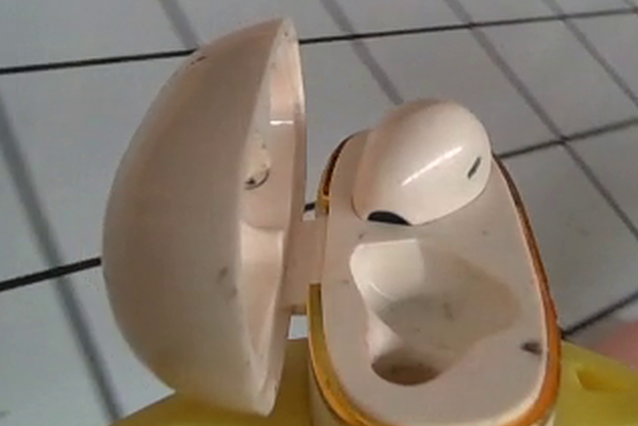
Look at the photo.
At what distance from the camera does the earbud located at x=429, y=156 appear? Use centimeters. I'd say 8.6cm.
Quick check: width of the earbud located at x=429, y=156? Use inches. Something like 0.6in.
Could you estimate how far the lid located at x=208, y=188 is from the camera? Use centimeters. Roughly 6.2cm.
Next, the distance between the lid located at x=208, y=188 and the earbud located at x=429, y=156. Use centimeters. Estimated: 3.0cm.
